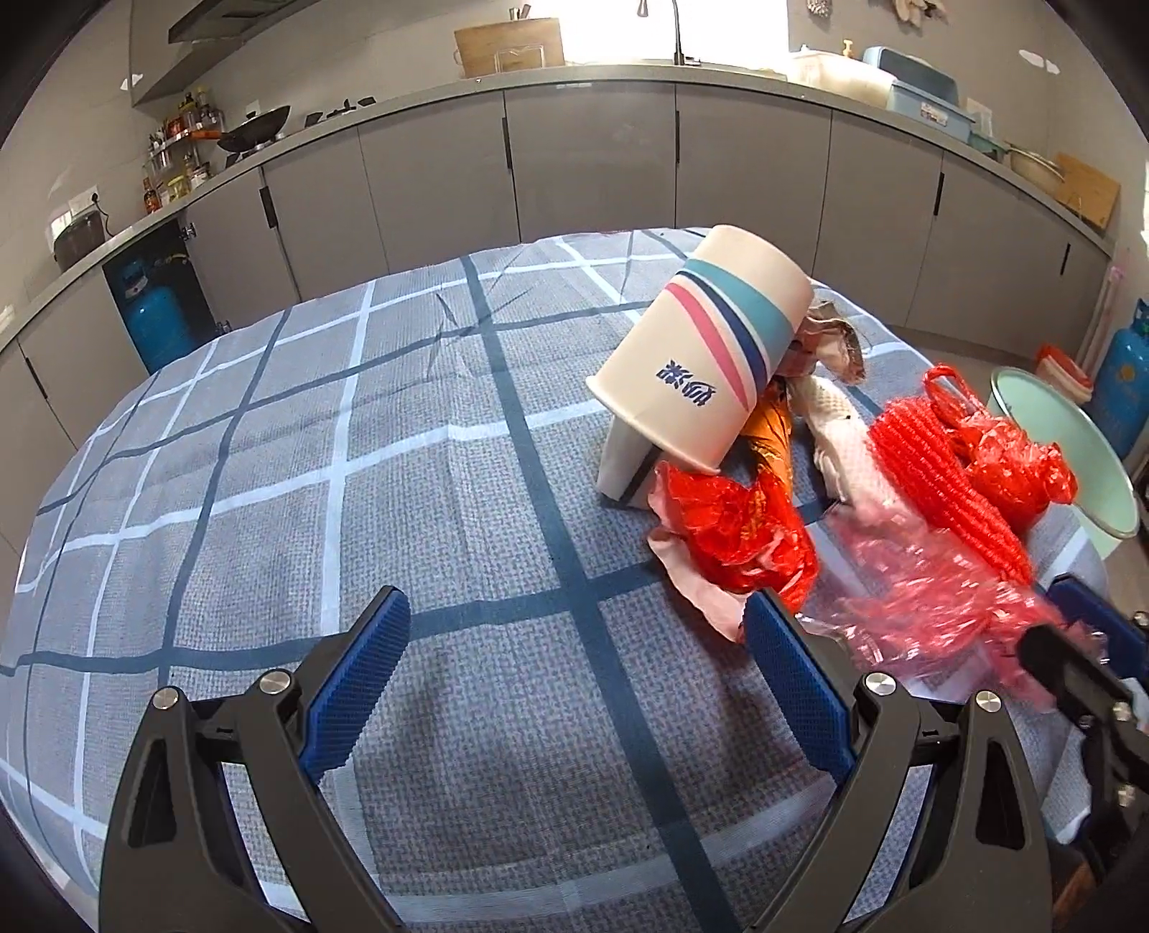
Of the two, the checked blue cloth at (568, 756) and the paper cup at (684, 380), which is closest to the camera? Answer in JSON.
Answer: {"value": "checked blue cloth"}
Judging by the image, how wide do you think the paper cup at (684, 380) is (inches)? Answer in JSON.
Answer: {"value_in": 2.1}
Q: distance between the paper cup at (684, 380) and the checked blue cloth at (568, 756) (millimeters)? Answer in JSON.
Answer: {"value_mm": 129}
